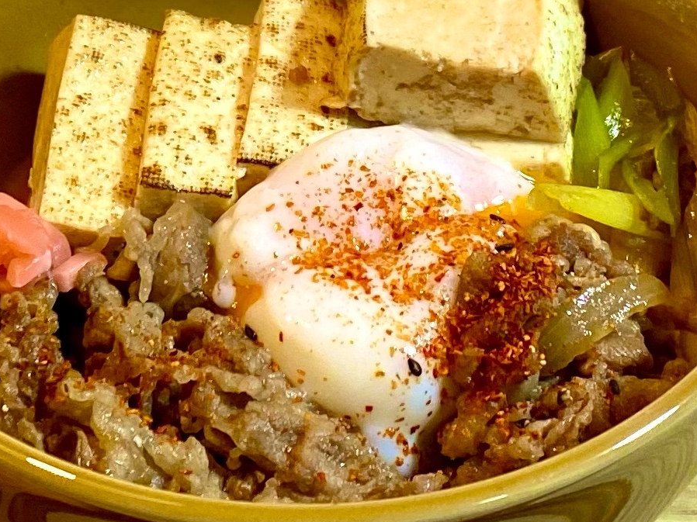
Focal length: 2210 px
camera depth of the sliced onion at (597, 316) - 36.0 centimeters
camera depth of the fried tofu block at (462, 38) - 38.1 centimeters
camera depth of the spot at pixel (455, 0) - 38.7 centimeters
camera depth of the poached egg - 36.5 centimeters
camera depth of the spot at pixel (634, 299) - 36.5 centimeters
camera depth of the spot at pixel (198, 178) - 38.2 centimeters
